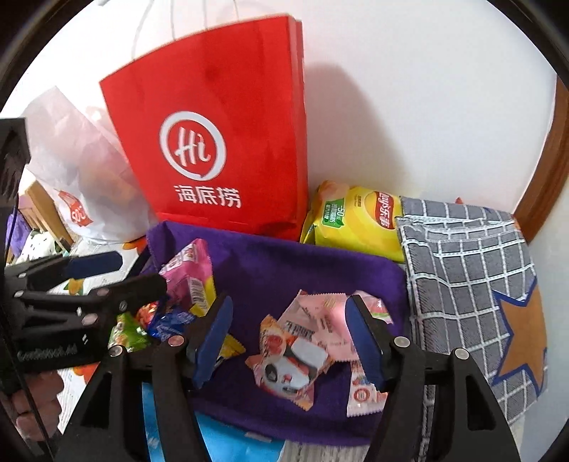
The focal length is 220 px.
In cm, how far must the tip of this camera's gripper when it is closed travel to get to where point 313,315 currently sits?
7.5

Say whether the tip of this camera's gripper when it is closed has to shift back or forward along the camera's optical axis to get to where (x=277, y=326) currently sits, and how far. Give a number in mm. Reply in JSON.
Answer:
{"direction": "forward", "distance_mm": 35}

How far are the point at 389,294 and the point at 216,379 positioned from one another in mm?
206

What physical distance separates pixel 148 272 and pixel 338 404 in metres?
0.29

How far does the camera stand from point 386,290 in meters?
0.22

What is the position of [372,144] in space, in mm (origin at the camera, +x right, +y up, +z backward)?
(122, 141, -280)

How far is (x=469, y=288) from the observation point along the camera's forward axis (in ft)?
0.68

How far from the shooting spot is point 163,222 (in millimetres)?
290

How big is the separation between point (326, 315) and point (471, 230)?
0.25 m

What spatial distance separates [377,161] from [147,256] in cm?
37.0

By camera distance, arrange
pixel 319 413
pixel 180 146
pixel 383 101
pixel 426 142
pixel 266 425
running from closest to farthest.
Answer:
pixel 266 425 → pixel 319 413 → pixel 180 146 → pixel 383 101 → pixel 426 142

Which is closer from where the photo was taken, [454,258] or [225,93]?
[225,93]

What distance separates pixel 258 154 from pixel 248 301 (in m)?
0.16

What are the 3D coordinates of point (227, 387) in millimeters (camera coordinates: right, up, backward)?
(-64, -151, -183)

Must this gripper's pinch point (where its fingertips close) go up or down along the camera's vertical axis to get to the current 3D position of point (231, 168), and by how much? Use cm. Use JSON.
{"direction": "up", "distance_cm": 11.1}

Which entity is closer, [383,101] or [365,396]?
[365,396]

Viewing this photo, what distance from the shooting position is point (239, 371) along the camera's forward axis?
0.20 meters

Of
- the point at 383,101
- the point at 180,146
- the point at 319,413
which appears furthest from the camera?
the point at 383,101

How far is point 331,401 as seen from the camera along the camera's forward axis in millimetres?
170

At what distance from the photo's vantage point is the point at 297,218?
0.25 meters

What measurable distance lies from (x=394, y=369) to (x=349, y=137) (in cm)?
29.6

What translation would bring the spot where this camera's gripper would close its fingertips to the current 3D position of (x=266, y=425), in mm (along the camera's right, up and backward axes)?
(-20, -119, -7)

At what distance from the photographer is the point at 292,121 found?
0.517 ft

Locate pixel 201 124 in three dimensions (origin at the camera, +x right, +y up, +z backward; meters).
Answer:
(-0.083, 0.111, -0.174)

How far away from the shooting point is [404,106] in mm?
226

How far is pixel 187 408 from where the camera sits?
0.04 m

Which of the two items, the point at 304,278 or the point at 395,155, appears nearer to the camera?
the point at 304,278
